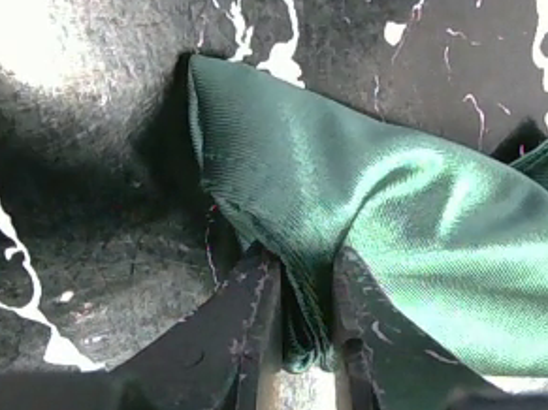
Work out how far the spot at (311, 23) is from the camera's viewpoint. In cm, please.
15.6 cm.
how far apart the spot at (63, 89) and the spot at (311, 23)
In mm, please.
54 mm.
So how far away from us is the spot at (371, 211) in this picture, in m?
0.155 m.
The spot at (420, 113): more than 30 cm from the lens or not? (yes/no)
No.
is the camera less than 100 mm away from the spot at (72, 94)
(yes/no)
No.
